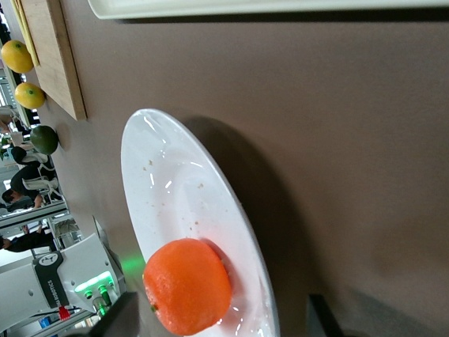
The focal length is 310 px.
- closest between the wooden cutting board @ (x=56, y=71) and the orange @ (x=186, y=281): The orange.
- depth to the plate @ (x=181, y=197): 25.7 cm.
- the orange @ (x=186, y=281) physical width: 5.7 cm.
